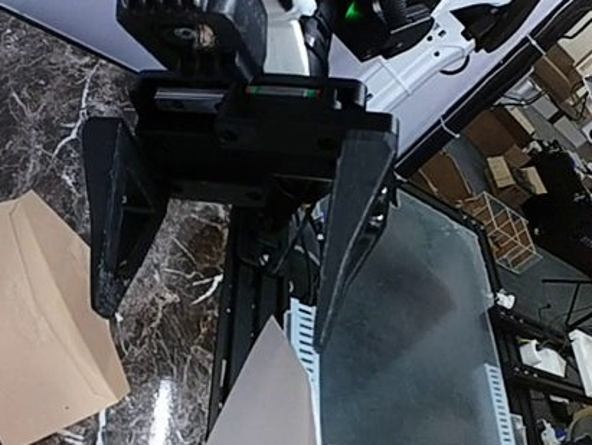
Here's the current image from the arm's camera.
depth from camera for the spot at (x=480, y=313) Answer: 81.2 cm.
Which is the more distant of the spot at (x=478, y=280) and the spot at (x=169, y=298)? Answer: the spot at (x=478, y=280)
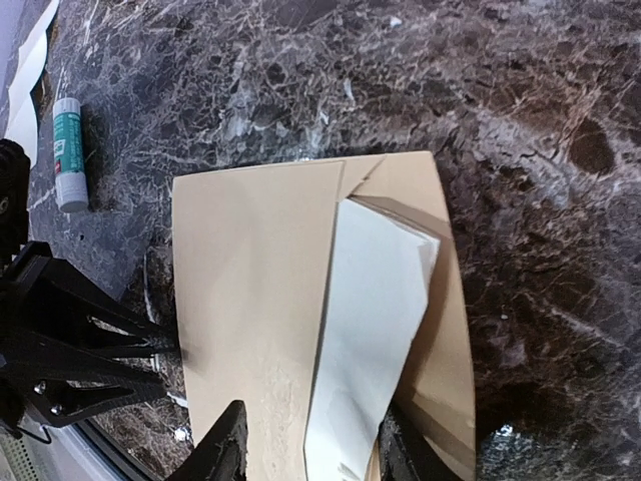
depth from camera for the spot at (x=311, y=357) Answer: 12.3 cm.
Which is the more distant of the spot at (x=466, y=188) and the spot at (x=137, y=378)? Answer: the spot at (x=137, y=378)
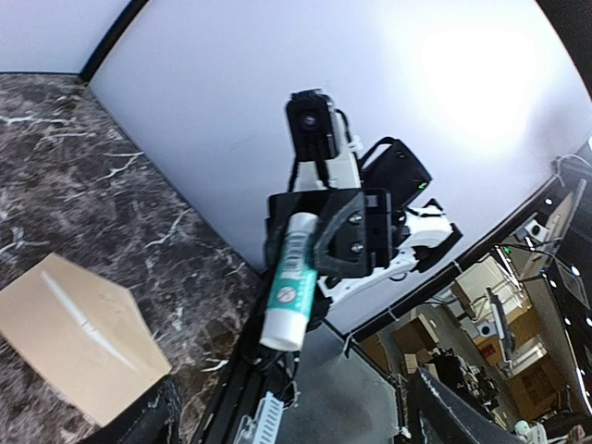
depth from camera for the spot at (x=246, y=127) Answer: 68.2 cm.
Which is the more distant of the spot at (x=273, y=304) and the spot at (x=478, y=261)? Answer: the spot at (x=478, y=261)
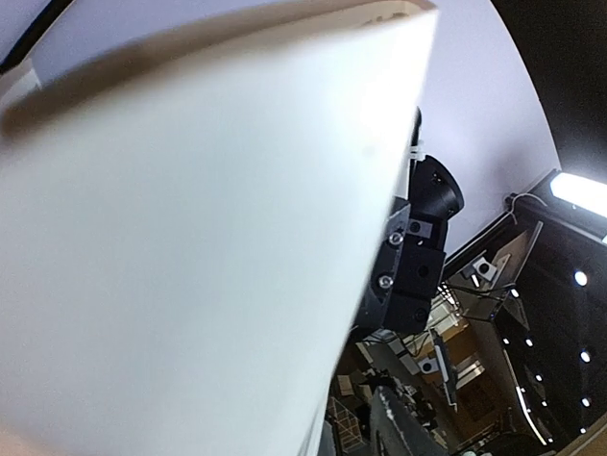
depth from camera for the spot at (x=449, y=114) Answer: 61.3 cm.
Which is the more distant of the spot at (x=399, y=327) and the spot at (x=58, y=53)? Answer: the spot at (x=58, y=53)
